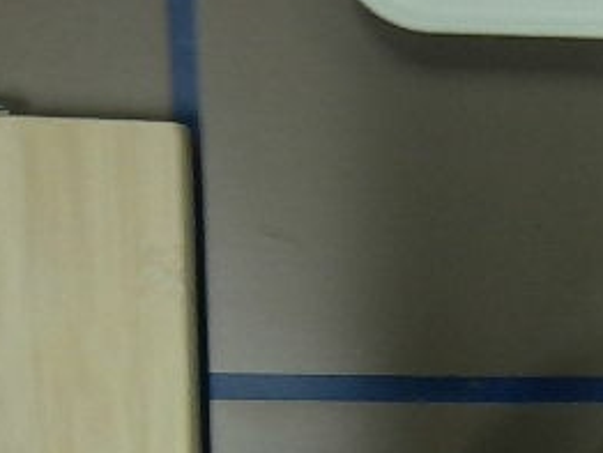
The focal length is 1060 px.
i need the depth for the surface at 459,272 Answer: I'd say 15.5 inches.
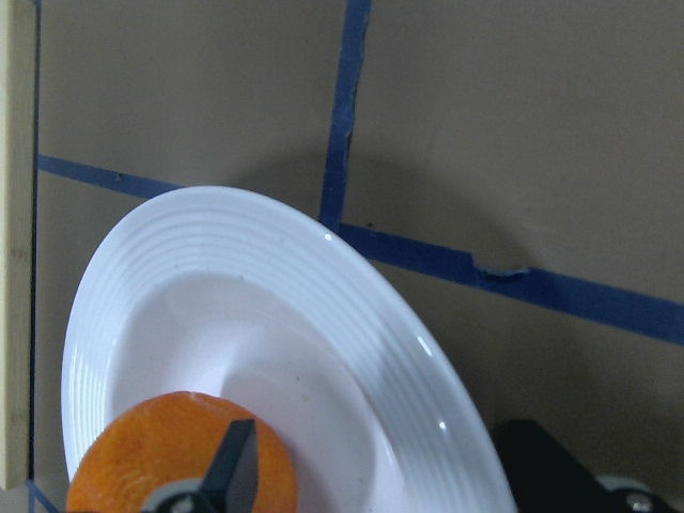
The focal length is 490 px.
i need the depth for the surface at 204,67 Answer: I'd say 8.2 inches.
